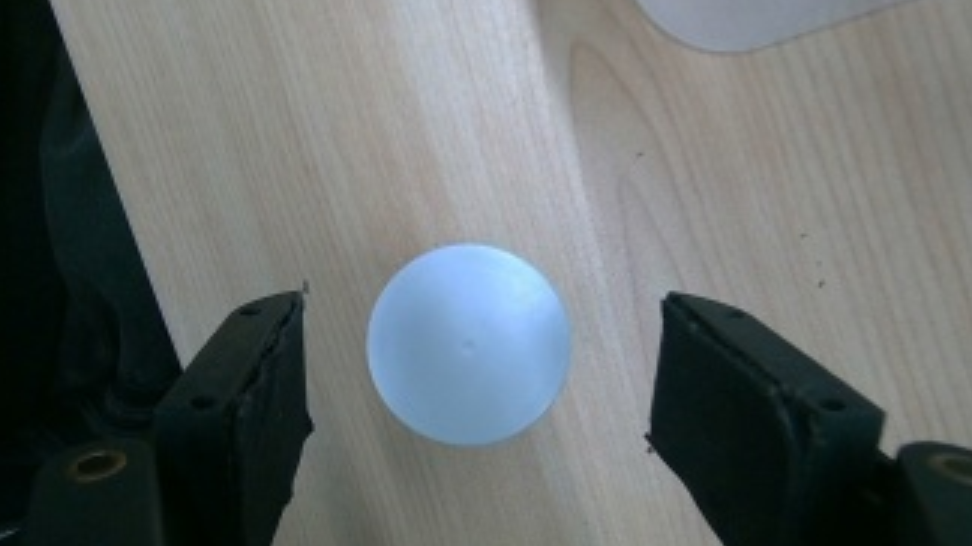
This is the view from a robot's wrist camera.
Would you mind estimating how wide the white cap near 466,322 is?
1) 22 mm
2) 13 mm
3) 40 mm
3
